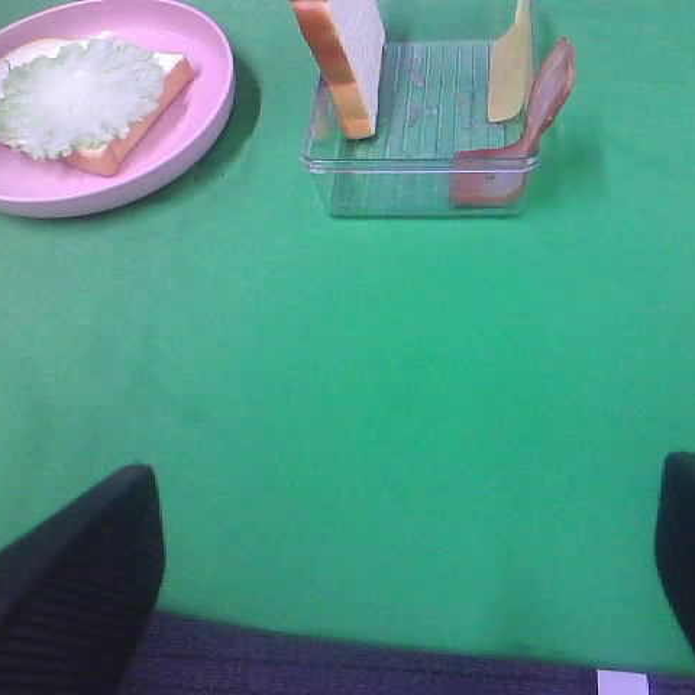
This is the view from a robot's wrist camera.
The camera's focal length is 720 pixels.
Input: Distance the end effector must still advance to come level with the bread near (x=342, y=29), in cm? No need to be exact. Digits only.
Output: 35
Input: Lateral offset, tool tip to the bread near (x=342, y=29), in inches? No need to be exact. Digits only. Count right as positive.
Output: -1
